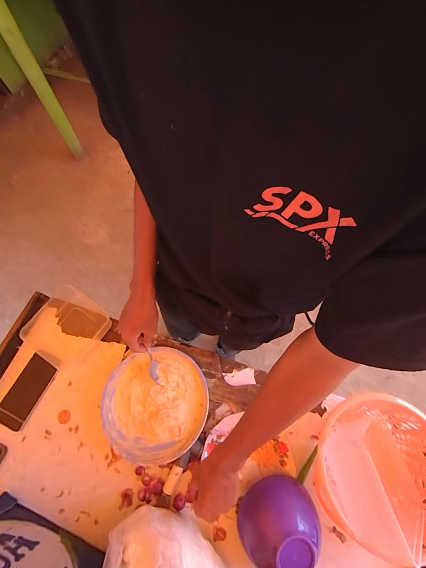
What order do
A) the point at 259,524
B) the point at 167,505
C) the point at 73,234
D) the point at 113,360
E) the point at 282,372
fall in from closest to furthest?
the point at 282,372, the point at 259,524, the point at 167,505, the point at 113,360, the point at 73,234

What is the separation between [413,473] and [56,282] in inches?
68.56

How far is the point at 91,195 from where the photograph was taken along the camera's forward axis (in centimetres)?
178.1

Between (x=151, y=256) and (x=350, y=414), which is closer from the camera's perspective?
(x=151, y=256)

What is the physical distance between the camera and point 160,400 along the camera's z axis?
21.27 inches

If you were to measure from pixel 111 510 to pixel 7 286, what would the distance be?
5.176ft

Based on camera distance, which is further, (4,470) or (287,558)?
(4,470)

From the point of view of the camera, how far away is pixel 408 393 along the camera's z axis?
4.066 ft

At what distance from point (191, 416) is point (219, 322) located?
251mm

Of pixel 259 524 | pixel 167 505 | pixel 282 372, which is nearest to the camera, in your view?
pixel 282 372

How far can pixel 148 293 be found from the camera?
0.453 meters

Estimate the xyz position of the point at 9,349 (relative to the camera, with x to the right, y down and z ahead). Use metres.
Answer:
(-0.486, 0.155, 0.589)

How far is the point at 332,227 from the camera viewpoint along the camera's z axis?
0.642ft

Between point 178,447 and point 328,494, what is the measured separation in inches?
11.24

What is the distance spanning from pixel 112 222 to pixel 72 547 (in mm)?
1529

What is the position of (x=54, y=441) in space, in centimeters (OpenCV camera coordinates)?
(-34.6, 34.3, 53.6)

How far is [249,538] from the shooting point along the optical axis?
42.8 cm

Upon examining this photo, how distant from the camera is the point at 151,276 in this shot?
452 mm

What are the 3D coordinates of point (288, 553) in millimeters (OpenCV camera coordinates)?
(119, 427, 390)

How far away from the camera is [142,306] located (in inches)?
17.84

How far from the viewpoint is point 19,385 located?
0.572m

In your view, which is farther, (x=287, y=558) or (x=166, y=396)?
(x=166, y=396)

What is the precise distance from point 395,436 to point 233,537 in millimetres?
389
